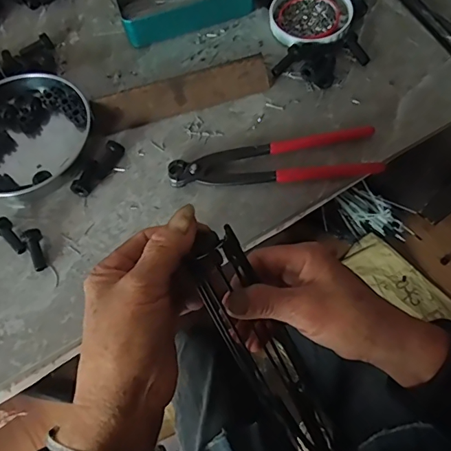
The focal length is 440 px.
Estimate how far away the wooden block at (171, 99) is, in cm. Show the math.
Opposite edges: (93, 118), (268, 71)
Physical span ≈ 18.4 cm
Span in pixels = √((268 − 93)² + (118 − 71)²) = 181 px
Depth = focal length × physical span / span in pixels = 440 × 18.4 / 181 = 44.7 cm
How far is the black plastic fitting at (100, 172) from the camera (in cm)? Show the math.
Opposite edges: (120, 144), (75, 194)
Physical span ≈ 6.5 cm
Span in pixels = √((120 − 75)² + (194 − 144)²) = 67 px
Depth = focal length × physical span / span in pixels = 440 × 6.5 / 67 = 42.7 cm
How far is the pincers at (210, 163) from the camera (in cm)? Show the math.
Opposite edges: (167, 167), (371, 135)
Physical span ≈ 19.6 cm
Span in pixels = √((371 − 167)² + (167 − 135)²) = 206 px
Depth = focal length × physical span / span in pixels = 440 × 19.6 / 206 = 41.9 cm
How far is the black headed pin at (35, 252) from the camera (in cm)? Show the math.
Opposite edges: (29, 229), (45, 268)
Physical span ≈ 3.8 cm
Span in pixels = √((45 − 29)² + (268 − 229)²) = 42 px
Depth = focal length × physical span / span in pixels = 440 × 3.8 / 42 = 39.8 cm
